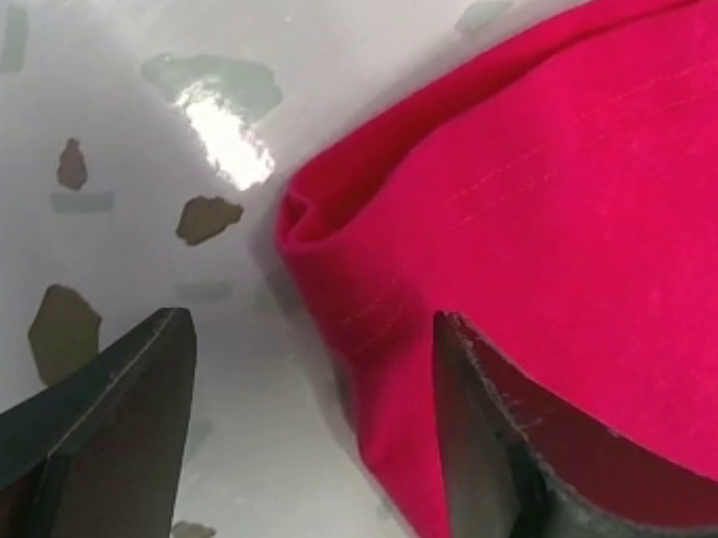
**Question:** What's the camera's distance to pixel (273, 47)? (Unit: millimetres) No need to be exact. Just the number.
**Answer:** 147

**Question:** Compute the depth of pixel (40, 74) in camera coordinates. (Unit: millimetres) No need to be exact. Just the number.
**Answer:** 134

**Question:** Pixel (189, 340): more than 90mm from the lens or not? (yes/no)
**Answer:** Yes

